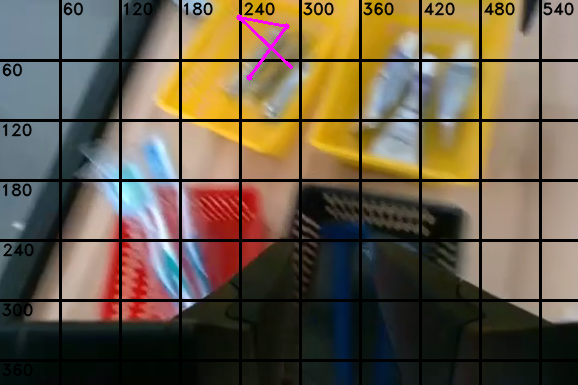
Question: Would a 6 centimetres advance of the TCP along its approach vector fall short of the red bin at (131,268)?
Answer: Yep

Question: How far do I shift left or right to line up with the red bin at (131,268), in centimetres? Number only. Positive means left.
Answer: +13.5

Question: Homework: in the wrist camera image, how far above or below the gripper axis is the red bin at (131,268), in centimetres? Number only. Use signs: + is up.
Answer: -7.9

